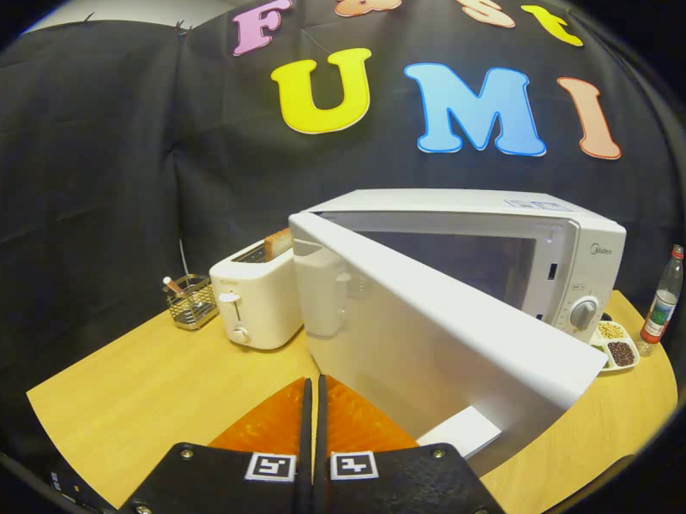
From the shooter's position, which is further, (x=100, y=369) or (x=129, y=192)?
(x=129, y=192)

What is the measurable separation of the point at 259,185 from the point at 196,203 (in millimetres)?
267

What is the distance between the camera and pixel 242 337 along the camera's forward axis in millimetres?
423

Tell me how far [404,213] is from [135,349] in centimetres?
57.8

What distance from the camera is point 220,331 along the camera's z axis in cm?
51.1

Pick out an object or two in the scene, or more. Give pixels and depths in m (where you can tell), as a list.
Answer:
- wire caddy (190, 298)
- wooden table (147, 386): 0.329 m
- red cap (677, 253)
- white microwave (533, 249)
- white toaster (256, 301): 0.397 m

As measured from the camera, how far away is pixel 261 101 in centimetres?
72.1

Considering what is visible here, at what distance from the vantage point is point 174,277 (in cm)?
92.5

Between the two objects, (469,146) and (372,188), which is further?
(372,188)

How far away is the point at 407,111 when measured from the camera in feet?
2.06

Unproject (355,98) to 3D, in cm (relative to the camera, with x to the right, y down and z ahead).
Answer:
(4.4, -49.5, 65.3)

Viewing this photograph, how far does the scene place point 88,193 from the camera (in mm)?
567

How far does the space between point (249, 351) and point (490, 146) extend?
0.76 meters

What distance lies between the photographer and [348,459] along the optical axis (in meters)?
0.06

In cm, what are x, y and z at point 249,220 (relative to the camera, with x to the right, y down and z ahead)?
(-29.5, -13.6, 85.6)

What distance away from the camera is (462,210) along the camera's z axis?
0.26 meters

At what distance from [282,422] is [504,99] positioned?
82.7cm

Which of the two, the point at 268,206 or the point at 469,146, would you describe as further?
the point at 268,206
